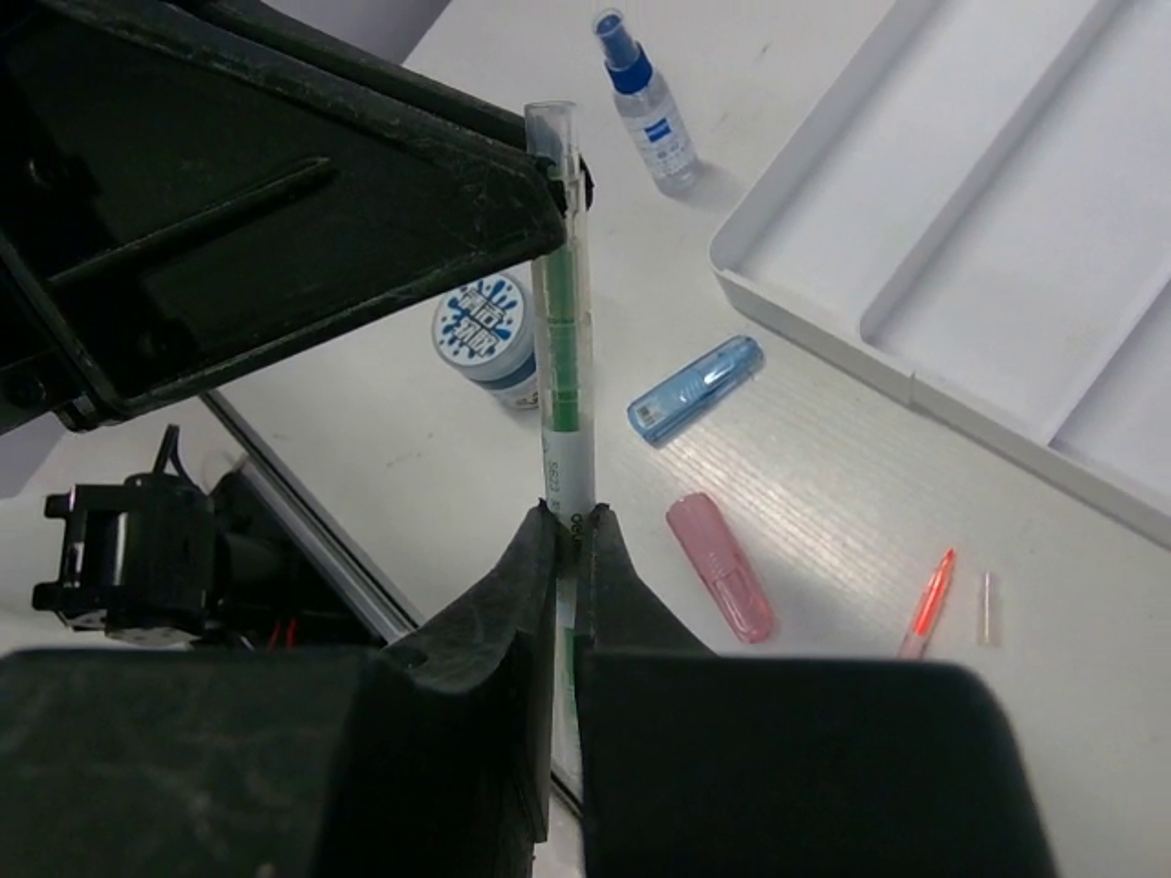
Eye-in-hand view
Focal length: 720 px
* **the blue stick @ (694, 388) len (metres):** 0.08
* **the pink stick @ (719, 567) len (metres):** 0.09
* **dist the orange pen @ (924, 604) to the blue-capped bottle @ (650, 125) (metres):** 0.30
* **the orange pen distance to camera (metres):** 0.34
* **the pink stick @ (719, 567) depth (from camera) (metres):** 0.38
